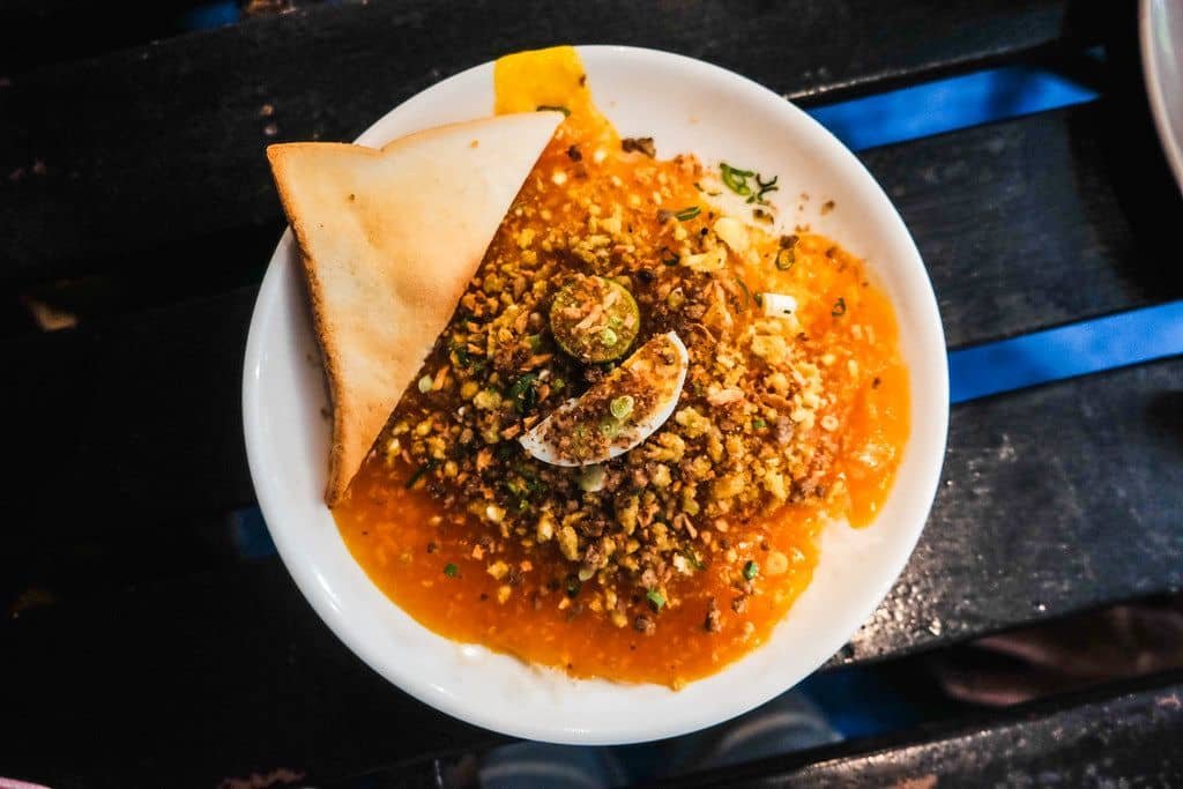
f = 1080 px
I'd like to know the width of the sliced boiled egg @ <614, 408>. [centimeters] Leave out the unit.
2.3
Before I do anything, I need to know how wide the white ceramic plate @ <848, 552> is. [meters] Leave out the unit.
0.224
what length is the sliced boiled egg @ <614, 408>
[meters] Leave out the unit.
0.057
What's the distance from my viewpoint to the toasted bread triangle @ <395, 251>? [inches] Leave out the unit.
13.4
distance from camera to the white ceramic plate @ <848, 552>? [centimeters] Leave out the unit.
34.9
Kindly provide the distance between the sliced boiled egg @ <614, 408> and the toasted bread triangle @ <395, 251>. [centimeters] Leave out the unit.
8.6
